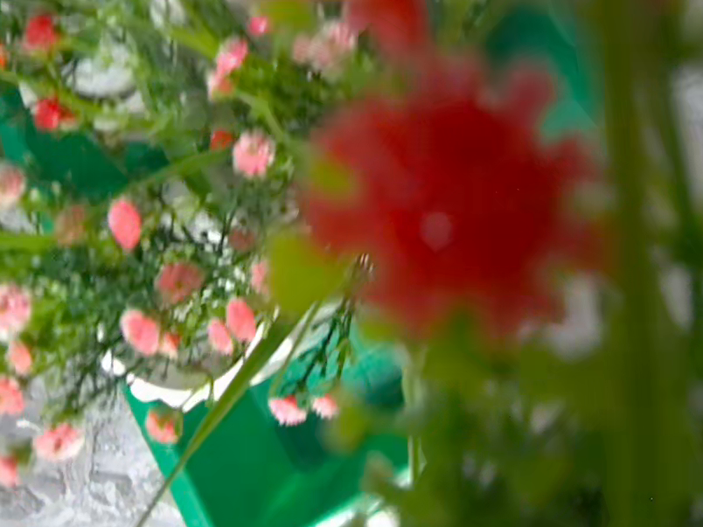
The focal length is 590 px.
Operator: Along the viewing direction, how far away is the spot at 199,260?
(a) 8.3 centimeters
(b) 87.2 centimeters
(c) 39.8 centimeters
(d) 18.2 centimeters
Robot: d
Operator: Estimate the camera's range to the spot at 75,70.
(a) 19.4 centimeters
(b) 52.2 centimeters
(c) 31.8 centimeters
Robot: a
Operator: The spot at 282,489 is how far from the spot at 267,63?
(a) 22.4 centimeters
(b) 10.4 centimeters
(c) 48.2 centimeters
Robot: a
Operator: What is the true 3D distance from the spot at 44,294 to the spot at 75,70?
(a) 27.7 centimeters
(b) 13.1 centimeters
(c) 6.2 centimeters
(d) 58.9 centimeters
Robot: c
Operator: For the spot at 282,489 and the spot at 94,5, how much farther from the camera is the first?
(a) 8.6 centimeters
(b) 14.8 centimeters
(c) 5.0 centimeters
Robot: b
